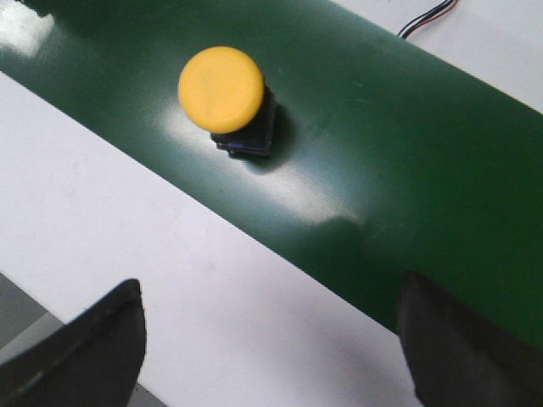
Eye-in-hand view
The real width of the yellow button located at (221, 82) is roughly 3.7 cm.
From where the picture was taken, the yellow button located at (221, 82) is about 18.2 cm away.
